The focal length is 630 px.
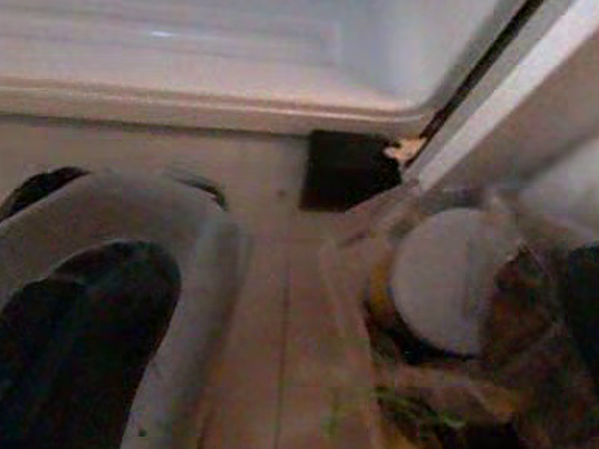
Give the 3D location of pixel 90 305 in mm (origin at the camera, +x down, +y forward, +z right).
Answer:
(10, 75, -25)

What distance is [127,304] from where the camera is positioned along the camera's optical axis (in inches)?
3.38

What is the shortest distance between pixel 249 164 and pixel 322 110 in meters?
0.073

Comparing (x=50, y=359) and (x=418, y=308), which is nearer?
(x=50, y=359)

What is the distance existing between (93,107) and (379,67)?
22.1cm

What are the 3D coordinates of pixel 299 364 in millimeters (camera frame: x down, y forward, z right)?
(109, 491, 0)

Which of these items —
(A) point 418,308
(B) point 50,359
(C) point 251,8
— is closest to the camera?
(B) point 50,359

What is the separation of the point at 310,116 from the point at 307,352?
0.182 meters

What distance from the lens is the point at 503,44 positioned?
34.4 centimetres

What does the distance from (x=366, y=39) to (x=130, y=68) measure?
17.9 cm

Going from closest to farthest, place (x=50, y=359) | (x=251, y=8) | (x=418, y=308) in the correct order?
1. (x=50, y=359)
2. (x=418, y=308)
3. (x=251, y=8)

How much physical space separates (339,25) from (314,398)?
28.5 cm

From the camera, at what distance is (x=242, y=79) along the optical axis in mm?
471

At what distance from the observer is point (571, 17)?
0.610ft

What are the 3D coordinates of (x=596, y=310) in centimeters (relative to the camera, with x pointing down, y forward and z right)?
(1.2, 9.0, 4.3)

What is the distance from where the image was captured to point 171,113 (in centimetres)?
48.6

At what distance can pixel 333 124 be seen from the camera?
487mm

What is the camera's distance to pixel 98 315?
77 millimetres

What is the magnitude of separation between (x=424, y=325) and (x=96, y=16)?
333mm

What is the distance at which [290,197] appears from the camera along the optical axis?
19.53 inches

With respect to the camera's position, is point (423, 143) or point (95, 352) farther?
point (423, 143)

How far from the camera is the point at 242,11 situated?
45.0cm
